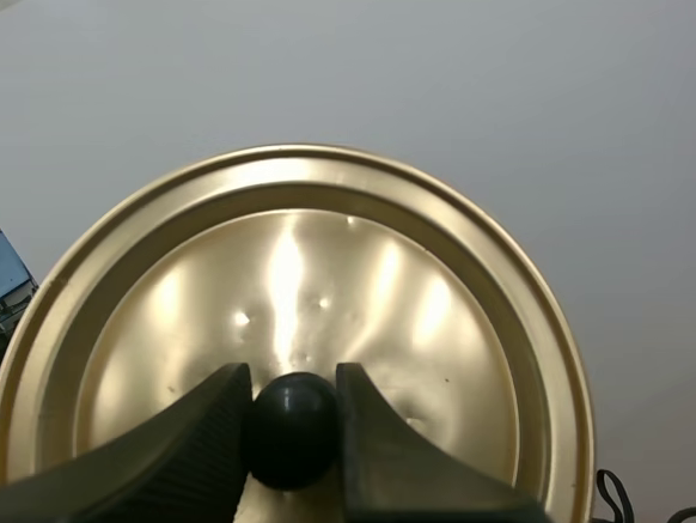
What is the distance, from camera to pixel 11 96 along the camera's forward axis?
0.50 meters

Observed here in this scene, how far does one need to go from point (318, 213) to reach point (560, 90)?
34.6 cm

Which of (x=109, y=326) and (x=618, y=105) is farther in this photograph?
(x=618, y=105)

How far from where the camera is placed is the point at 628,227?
441 millimetres

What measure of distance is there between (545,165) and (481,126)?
7.1cm

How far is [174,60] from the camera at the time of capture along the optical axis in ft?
1.50

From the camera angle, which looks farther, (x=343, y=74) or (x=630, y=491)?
(x=630, y=491)

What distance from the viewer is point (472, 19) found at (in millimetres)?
399

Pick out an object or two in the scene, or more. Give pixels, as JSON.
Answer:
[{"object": "gold lid", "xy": [300, 290]}]

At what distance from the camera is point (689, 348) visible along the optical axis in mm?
480

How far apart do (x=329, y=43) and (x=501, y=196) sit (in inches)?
8.50

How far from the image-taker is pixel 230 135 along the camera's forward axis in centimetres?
47.5

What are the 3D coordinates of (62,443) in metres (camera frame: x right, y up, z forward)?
(-0.084, -0.054, 0.135)

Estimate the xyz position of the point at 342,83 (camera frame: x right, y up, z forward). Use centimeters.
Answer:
(-0.5, 16.7, 43.7)

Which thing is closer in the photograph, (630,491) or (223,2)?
(223,2)

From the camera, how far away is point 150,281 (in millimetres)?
149

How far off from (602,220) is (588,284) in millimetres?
67

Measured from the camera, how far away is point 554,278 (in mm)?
470
